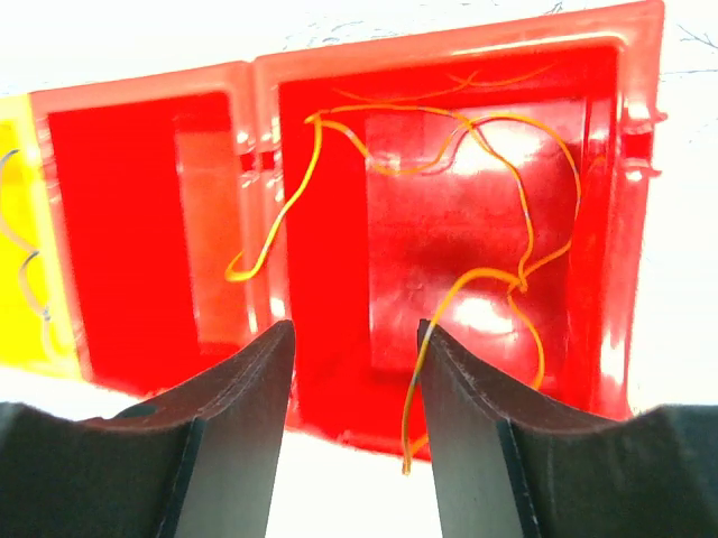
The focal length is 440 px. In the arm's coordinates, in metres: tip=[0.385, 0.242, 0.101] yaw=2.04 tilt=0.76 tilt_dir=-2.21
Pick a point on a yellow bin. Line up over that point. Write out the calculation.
Yellow bin: at (38, 346)
Spot straight below the gripper: (420, 280)
Offset right in the picture ≈ -0.251 m
Offset up in the picture ≈ -0.059 m
Picture right, in the arm's axes = (cos(yaw), sin(yaw)) = (cos(2.04), sin(2.04)) = (-0.452, 0.892)
Picture up, in the arm's axes = (-sin(yaw), cos(yaw)) = (-0.892, -0.452)
Move = offset right · picture right + offset up · picture up = -0.251 · (-0.452, 0.892) + (-0.059) · (-0.892, -0.452) = (0.166, -0.197) m
Target = tip + move = (0.385, 0.242) + (0.166, -0.197) = (0.551, 0.045) m
Length of the move = √(0.166² + (-0.197)²) = 0.258 m
Lined up before moving (within 0.02 m)? 0.258 ≥ 0.02, so no
